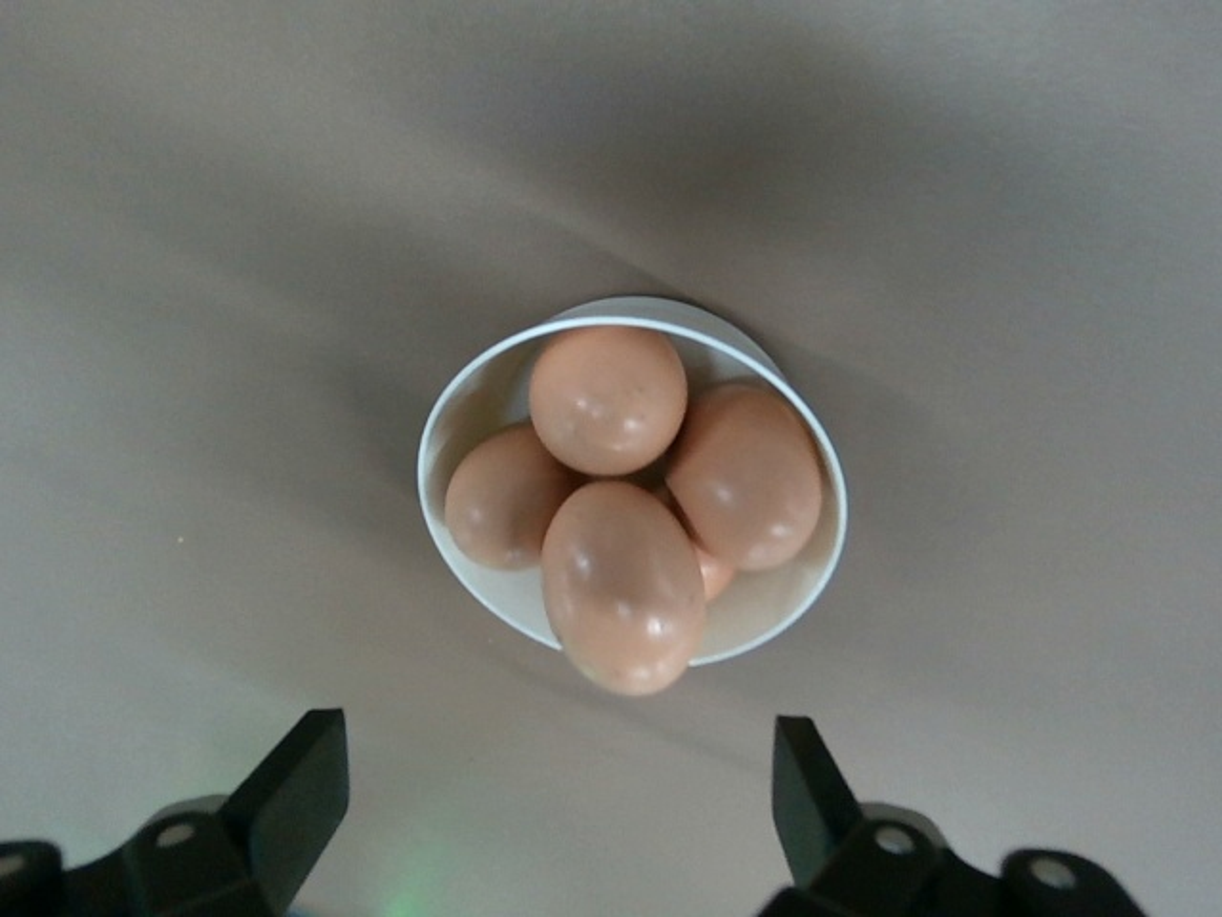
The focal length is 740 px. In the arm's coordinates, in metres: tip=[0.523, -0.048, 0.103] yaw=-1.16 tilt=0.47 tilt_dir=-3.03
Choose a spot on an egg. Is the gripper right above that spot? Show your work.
Egg: at (621, 572)
Going straight down, the gripper lands at: (590, 627)
Gap right in the image ≈ 0.007 m
Gap up in the image ≈ 0.013 m
Image right, in the arm's axes = (cos(yaw), sin(yaw)) = (cos(-1.16), sin(-1.16)) = (0.399, -0.917)
Image up, in the arm's axes = (-sin(yaw), cos(yaw)) = (0.917, 0.399)
Move = gap right × image right + gap up × image up = 0.007 × (0.399, -0.917) + 0.013 × (0.917, 0.399) = (0.015, -0.001) m
New position = tip + move = (0.523, -0.048) + (0.015, -0.001) = (0.538, -0.049) m
Distance to move = √(0.015² + (-0.001)²) = 0.015 m
Lined up (within 0.02 m)? 0.015 < 0.02, so yes
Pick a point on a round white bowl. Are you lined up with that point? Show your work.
Round white bowl: at (482, 402)
Going straight down, the gripper lands at: (590, 627)
Gap right in the image ≈ -0.037 m
Gap up in the image ≈ 0.039 m
Image right, in the arm's axes = (cos(yaw), sin(yaw)) = (cos(-1.16), sin(-1.16)) = (0.399, -0.917)
Image up, in the arm's axes = (-sin(yaw), cos(yaw)) = (0.917, 0.399)
Move = gap right × image right + gap up × image up = -0.037 × (0.399, -0.917) + 0.039 × (0.917, 0.399) = (0.021, 0.049) m
New position = tip + move = (0.523, -0.048) + (0.021, 0.049) = (0.544, 0.001) m
Distance to move = √(0.021² + 0.049²) = 0.053 m
Lined up (within 0.02 m)? 0.053 ≥ 0.02, so no
